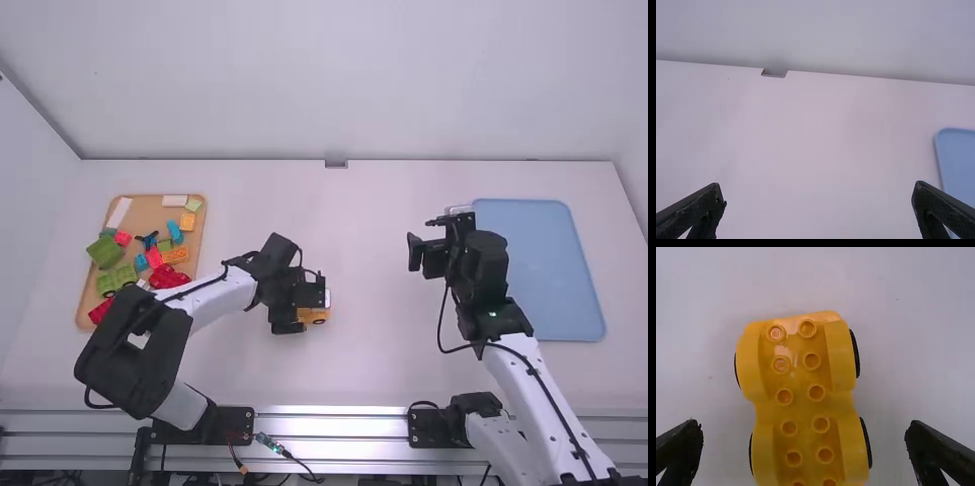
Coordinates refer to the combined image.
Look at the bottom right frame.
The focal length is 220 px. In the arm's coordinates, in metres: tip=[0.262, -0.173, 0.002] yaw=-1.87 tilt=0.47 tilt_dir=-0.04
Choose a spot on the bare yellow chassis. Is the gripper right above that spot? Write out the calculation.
Bare yellow chassis: at (803, 408)
Spot straight below the gripper: (805, 423)
Gap right in the image ≈ -0.001 m
Gap up in the image ≈ 0.008 m
Image right, in the arm's axes = (cos(yaw), sin(yaw)) = (cos(-1.87), sin(-1.87)) = (-0.295, -0.956)
Image up, in the arm's axes = (-sin(yaw), cos(yaw)) = (0.956, -0.295)
Move = gap right × image right + gap up × image up = -0.001 × (-0.295, -0.956) + 0.008 × (0.956, -0.295) = (0.008, -0.001) m
New position = tip + move = (0.262, -0.173) + (0.008, -0.001) = (0.270, -0.174) m
Distance to move = √(0.008² + (-0.001)²) = 0.008 m
Lined up (within 0.02 m)? 0.008 < 0.02, so yes
